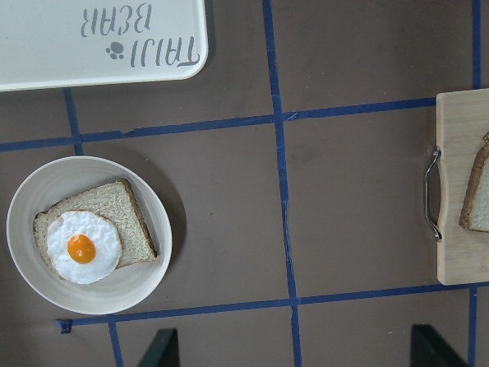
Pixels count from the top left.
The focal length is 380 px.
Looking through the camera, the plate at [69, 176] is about 0.456 metres away.
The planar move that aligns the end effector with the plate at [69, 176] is 0.245 metres to the left and 0.050 metres up.
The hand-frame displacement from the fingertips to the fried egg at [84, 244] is 0.227 metres to the left, 0.031 metres down and 0.294 metres forward.
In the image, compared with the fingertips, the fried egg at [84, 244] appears higher.
